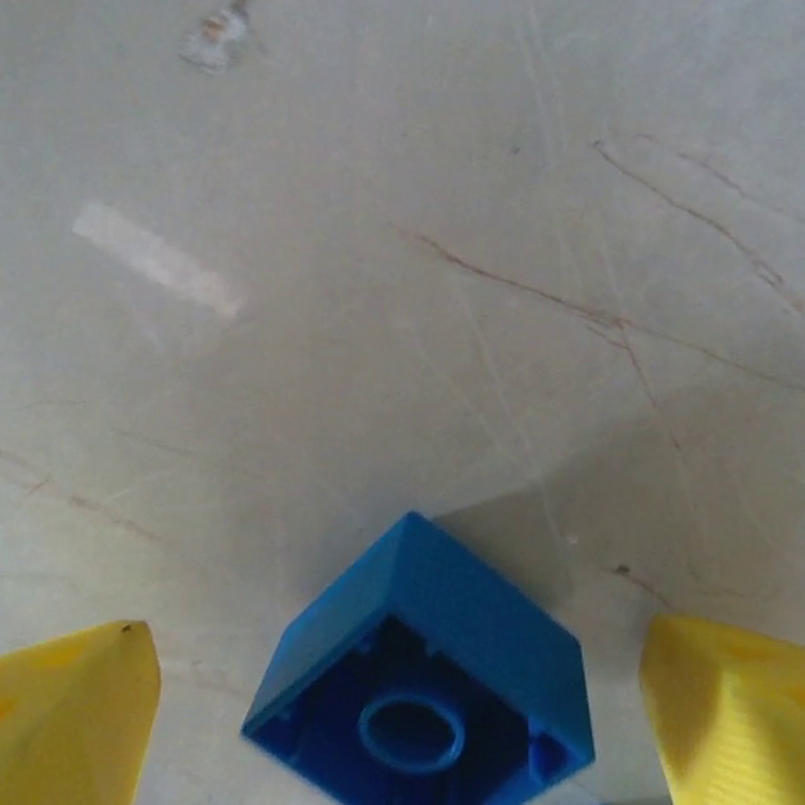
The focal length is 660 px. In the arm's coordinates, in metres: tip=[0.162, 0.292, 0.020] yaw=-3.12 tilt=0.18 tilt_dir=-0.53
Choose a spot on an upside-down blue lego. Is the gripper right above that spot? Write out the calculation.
Upside-down blue lego: pixel (428, 671)
Going straight down, the gripper lands at: (396, 653)
Error right in the image ~ 0.005 m
Error up in the image ~ 0.006 m, after correcting for the viewing angle (in raw pixels, the point is below the landing spot)
Image right, in the arm's axes = (cos(yaw), sin(yaw)) = (cos(-3.12), sin(-3.12)) = (-1.000, -0.022)
Image up, in the arm's axes = (-sin(yaw), cos(yaw)) = (0.022, -1.000)
Move = error right * image right + error up * image up = 0.005 * (-1.000, -0.022) + 0.006 * (0.022, -1.000) = (-0.005, -0.006) m
Target = tip + move = (0.162, 0.292) + (-0.005, -0.006) = (0.157, 0.286) m
Distance to move = sqrt((-0.005)**2 + (-0.006)**2) = 0.008 m
Lined up (within 0.02 m)? 0.008 < 0.02, so yes
